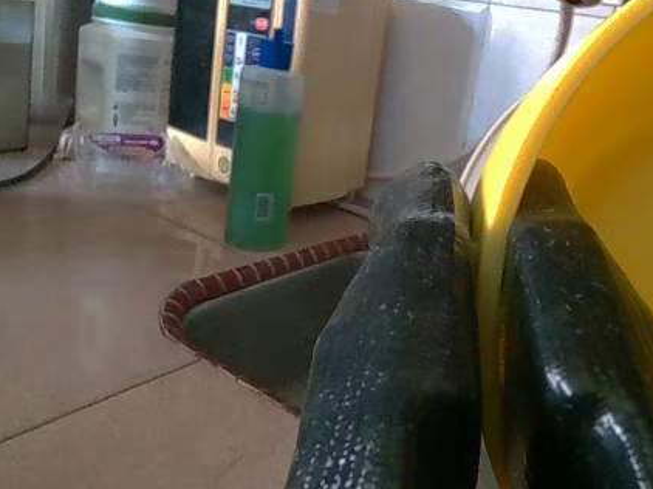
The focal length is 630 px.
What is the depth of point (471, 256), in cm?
7.2
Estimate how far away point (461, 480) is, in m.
0.058
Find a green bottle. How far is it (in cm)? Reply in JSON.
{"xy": [271, 93], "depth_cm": 55.6}
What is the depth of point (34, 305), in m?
0.423
